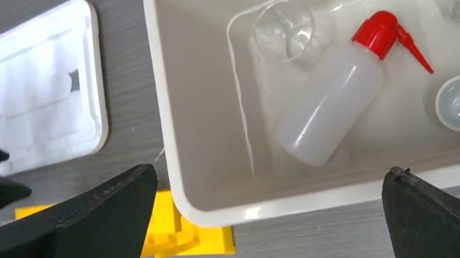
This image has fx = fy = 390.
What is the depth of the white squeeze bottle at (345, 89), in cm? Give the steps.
Real span ~ 14.8 cm
Edge pixels: (280, 144), (409, 36)
Span in pixels = sqrt((409 - 280)**2 + (144 - 36)**2) = 168 px
Depth = focal length * real span / span in pixels = 390 * 14.8 / 168 = 34.4 cm
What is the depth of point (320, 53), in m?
0.40
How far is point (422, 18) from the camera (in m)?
0.36
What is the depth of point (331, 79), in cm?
34.3
